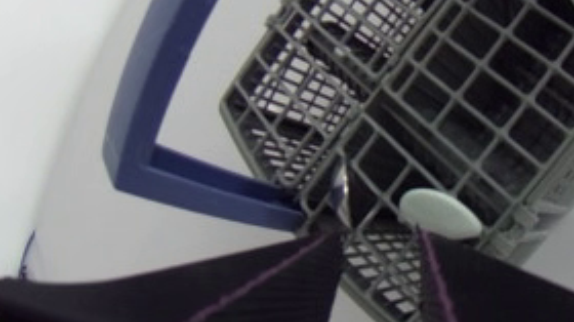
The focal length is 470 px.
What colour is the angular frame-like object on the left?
It is dark blue.
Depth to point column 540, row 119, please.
Approximately 13.7 cm.
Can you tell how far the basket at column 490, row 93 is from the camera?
15.0 cm.
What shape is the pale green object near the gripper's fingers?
It is a rounded oval.
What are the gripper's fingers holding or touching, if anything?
They seem to be at a shiny metal utensil, though it's hard to tell if they have a firm hold on it.
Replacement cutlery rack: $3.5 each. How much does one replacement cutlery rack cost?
$3.5 each
